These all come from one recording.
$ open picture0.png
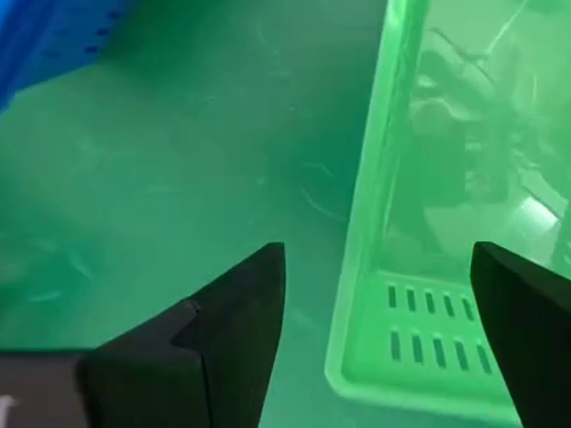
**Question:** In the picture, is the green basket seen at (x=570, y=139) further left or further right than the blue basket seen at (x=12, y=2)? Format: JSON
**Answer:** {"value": "right"}

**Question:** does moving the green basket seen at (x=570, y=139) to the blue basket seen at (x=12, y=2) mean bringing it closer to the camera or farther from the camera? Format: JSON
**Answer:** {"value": "closer"}

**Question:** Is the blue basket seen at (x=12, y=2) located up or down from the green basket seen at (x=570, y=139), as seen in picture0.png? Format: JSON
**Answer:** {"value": "up"}

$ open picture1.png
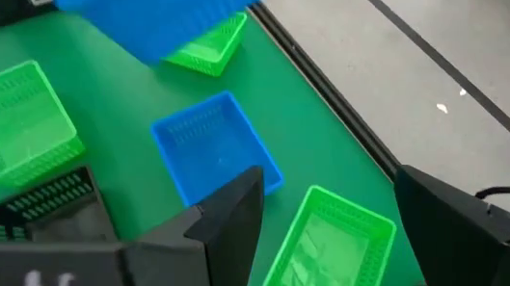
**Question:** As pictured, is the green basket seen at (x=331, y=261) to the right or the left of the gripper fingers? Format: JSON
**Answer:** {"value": "right"}

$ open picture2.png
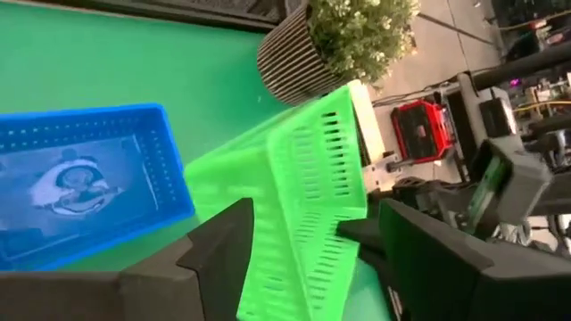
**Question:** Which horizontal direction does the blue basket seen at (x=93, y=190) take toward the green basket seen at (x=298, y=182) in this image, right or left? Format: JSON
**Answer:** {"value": "right"}

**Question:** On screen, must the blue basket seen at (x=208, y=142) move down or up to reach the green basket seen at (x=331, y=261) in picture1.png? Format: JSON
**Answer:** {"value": "down"}

